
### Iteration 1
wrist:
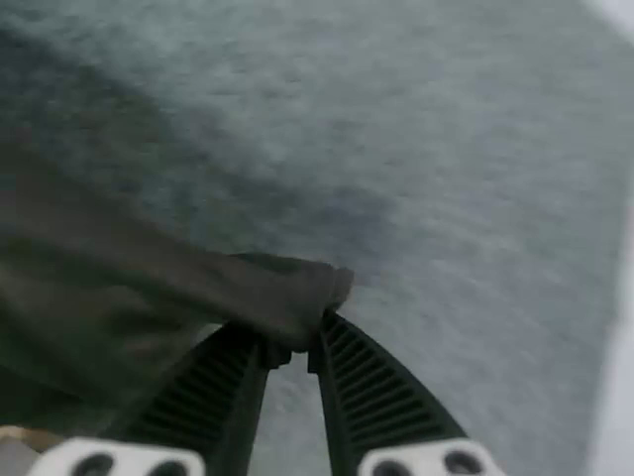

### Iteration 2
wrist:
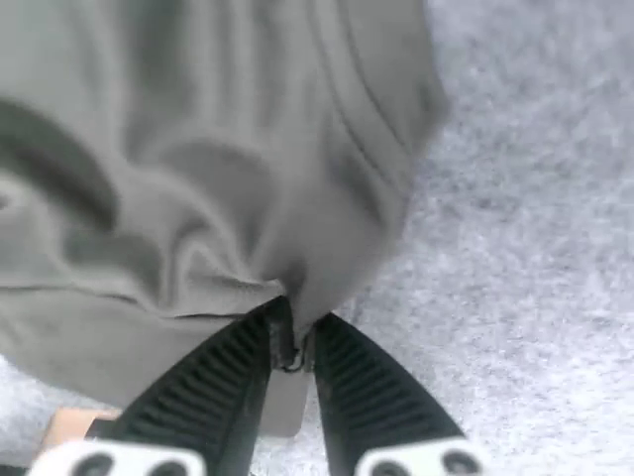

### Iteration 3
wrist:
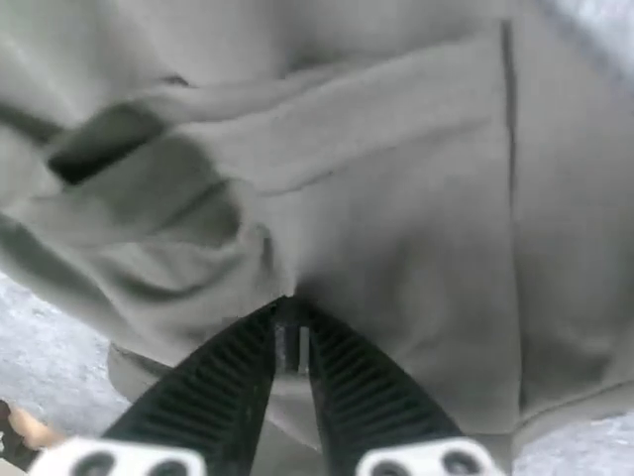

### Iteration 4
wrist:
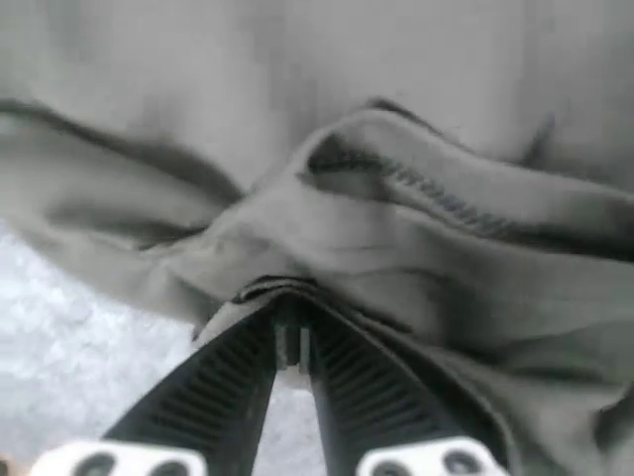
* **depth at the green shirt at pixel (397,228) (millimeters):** 113
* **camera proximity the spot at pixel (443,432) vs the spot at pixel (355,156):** spot at pixel (443,432)
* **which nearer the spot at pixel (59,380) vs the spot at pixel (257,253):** spot at pixel (257,253)
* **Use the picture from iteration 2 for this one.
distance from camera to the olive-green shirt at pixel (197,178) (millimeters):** 122
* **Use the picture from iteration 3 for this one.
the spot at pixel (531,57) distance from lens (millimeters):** 95
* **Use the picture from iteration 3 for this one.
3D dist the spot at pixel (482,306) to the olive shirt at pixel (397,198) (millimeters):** 39
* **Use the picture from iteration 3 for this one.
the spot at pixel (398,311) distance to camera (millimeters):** 125
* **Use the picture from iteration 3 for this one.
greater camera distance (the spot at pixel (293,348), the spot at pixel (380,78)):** spot at pixel (293,348)
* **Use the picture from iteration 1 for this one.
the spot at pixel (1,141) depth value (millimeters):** 238
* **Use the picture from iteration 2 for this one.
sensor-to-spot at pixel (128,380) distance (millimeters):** 170
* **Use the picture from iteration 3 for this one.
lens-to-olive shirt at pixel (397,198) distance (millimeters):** 110
